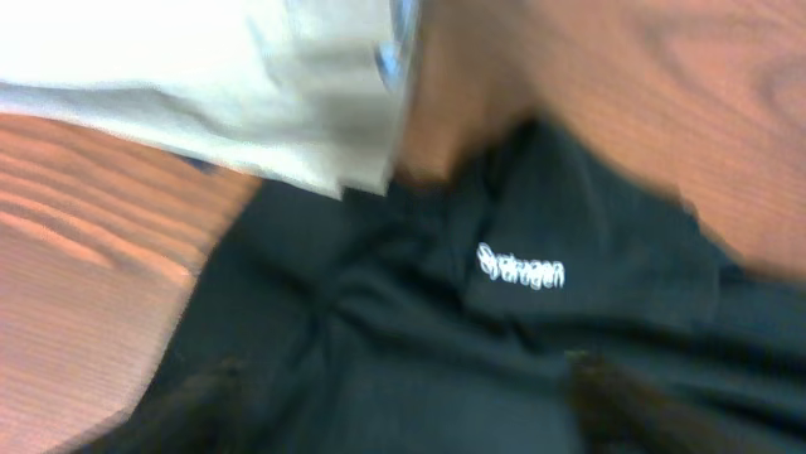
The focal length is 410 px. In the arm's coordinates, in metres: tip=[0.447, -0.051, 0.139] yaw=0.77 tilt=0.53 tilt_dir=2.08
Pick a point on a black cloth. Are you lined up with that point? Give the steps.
Black cloth: pixel (401, 308)
Spot straight below the gripper: (365, 298)
Gap right in the picture: about 0.021 m
Gap up in the picture: about -0.006 m
Picture right, in the arm's axes = (cos(yaw), sin(yaw)) = (cos(0.77), sin(0.77)) = (0.718, 0.696)
Picture up, in the arm's axes = (-sin(yaw), cos(yaw)) = (-0.696, 0.718)
Move = gap right * picture right + gap up * picture up = 0.021 * (0.718, 0.696) + (-0.006) * (-0.696, 0.718) = (0.019, 0.010) m
Target = tip + move = (0.447, -0.051) + (0.019, 0.010) = (0.466, -0.041) m
Distance to move = sqrt(0.019^2 + 0.010^2) = 0.021 m
Lined up (within 0.02 m)? 0.021 >= 0.02, so no
